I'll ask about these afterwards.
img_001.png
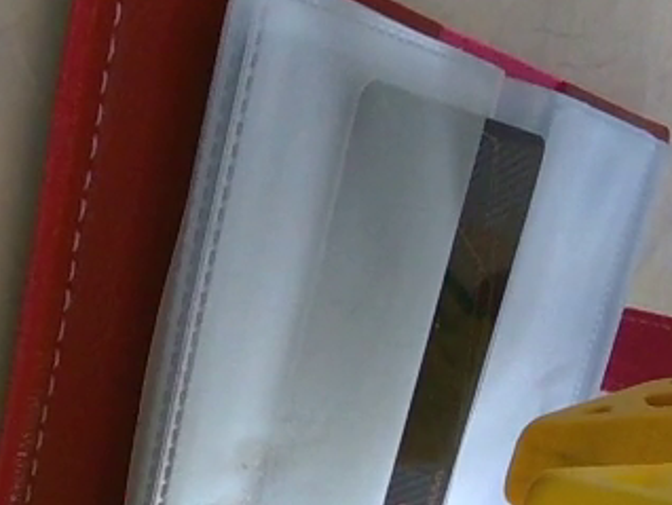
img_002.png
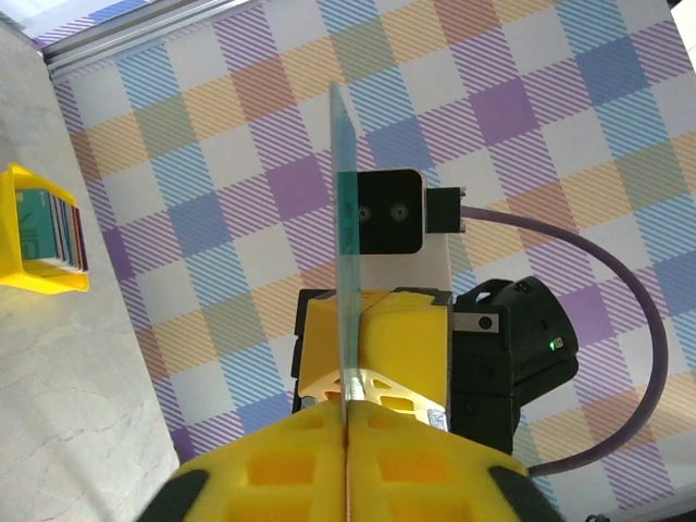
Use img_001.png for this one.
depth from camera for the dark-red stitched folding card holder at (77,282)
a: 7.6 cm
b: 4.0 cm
a: 7.6 cm
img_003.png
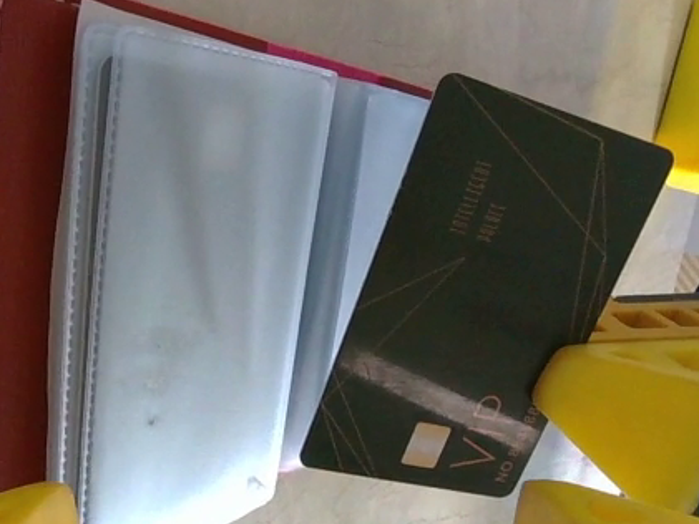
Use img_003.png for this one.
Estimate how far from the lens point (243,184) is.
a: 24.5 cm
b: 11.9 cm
b: 11.9 cm
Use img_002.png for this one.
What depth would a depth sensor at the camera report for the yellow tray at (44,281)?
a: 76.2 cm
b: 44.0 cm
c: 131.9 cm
b: 44.0 cm
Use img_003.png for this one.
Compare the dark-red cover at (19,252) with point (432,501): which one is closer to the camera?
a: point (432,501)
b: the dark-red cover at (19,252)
b: the dark-red cover at (19,252)
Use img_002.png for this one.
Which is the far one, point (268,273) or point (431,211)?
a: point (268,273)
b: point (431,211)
a: point (268,273)
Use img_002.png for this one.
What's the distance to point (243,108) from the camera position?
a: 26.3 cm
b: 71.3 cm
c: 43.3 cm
b: 71.3 cm
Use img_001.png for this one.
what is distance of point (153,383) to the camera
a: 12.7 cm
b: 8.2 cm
b: 8.2 cm
